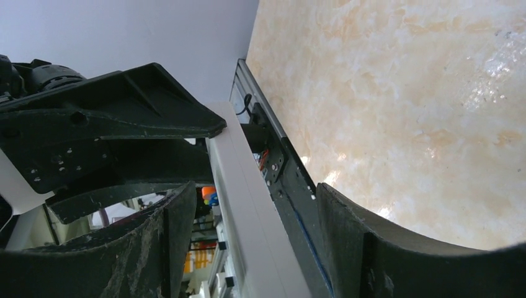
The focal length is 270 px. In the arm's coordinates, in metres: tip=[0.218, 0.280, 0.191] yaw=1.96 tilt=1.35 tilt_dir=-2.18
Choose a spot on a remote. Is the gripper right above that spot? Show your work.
Remote: pixel (248, 211)
Going straight down, the gripper lands at: (459, 184)
Offset right in the image ≈ 0.032 m (as if seen from straight overhead; perspective puts the point's pixel left of the landing spot)
Offset up in the image ≈ -0.008 m
Image right, in the arm's axes = (cos(yaw), sin(yaw)) = (cos(1.96), sin(1.96)) = (-0.379, 0.925)
Image up, in the arm's axes = (-sin(yaw), cos(yaw)) = (-0.925, -0.379)
Move = offset right · image right + offset up · image up = 0.032 · (-0.379, 0.925) + (-0.008) · (-0.925, -0.379) = (-0.005, 0.033) m
Goal = tip + move = (0.218, 0.280) + (-0.005, 0.033) = (0.213, 0.313) m
Length of the move = √((-0.005)² + 0.033²) = 0.033 m
Lined up (within 0.02 m)? 0.033 ≥ 0.02, so no
